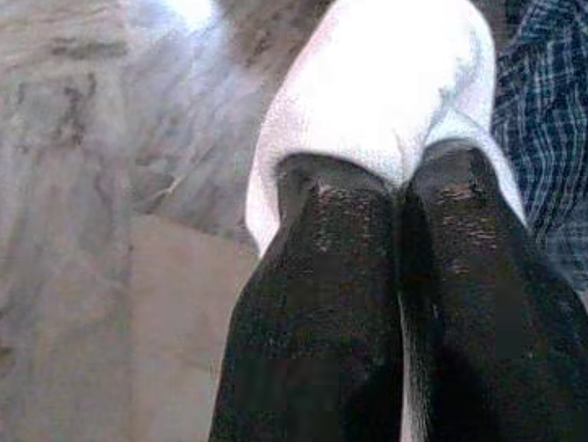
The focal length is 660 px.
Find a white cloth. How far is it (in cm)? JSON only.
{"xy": [391, 79], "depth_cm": 8.9}
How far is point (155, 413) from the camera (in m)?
0.81
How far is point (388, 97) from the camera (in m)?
0.09
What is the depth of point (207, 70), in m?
1.33
